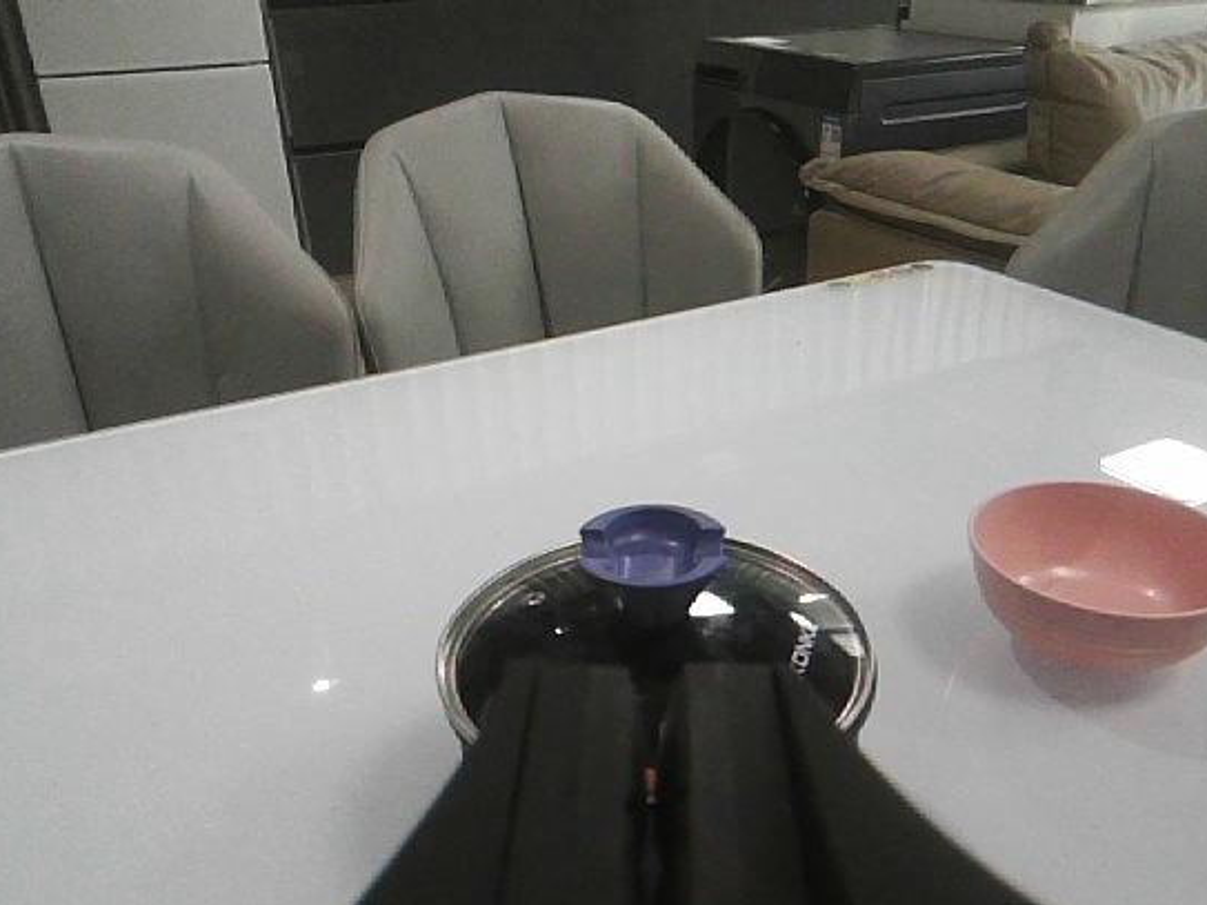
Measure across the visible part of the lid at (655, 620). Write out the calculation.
Actual span ≈ 16.8 cm
Edge pixels: (451, 626), (857, 616)
Apparent span = √((857 - 451)² + (626 - 616)²) = 406 px
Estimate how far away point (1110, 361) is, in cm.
93.8
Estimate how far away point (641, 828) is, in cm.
9.1
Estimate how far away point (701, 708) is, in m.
0.11
